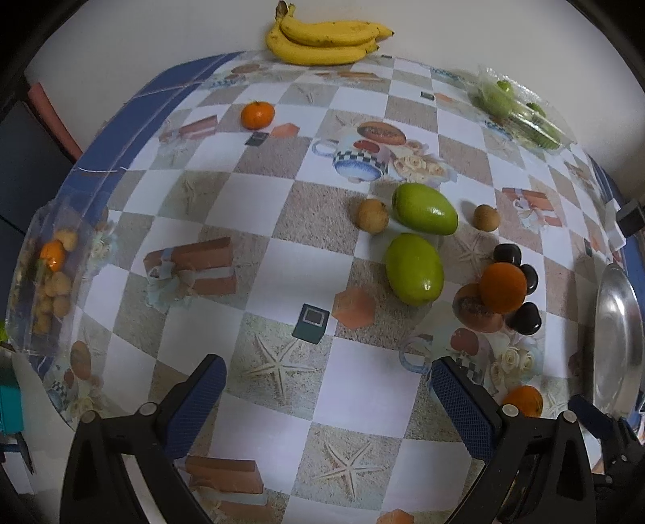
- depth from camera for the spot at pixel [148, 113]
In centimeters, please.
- approx. 27.5 cm
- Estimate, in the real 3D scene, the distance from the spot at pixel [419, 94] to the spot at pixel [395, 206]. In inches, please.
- approx. 9.4 in
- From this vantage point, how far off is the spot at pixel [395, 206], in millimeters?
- approx. 184 mm
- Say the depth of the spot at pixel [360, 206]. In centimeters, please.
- approx. 17.9 cm
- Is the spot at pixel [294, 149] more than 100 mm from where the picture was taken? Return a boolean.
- true
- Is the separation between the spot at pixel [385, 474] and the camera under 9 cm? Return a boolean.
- false
